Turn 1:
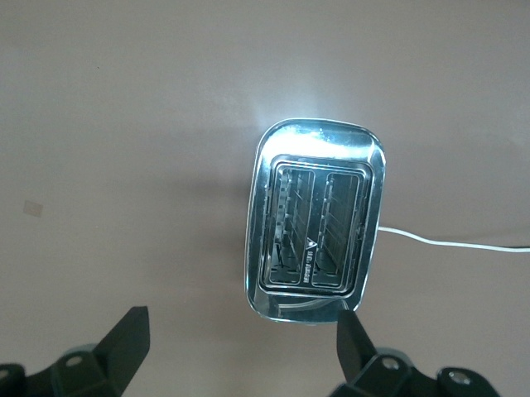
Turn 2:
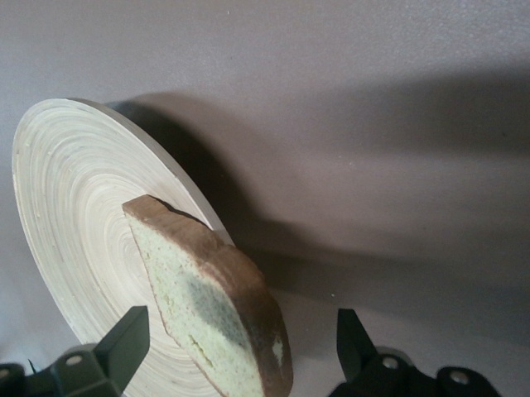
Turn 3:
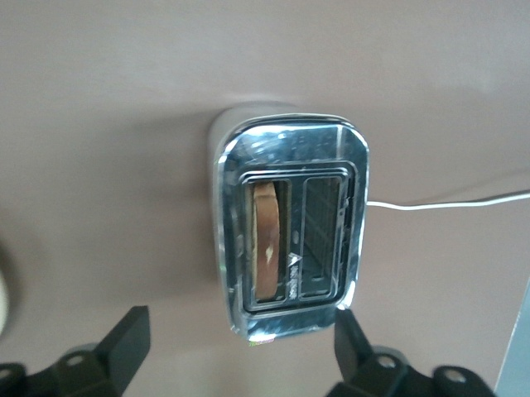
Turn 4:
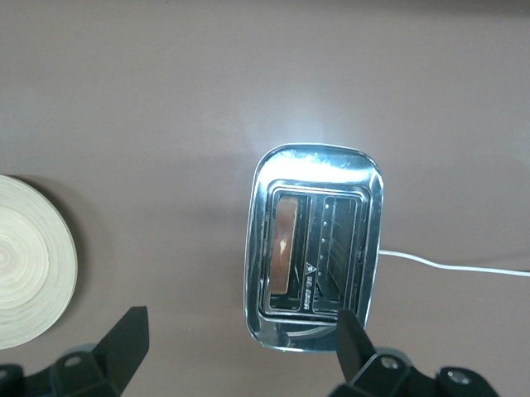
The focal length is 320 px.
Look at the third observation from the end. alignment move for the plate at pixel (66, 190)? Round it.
Move 17 cm to the left and 5 cm up to align with the plate at pixel (66, 190).
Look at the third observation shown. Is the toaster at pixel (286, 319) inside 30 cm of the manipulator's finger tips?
yes
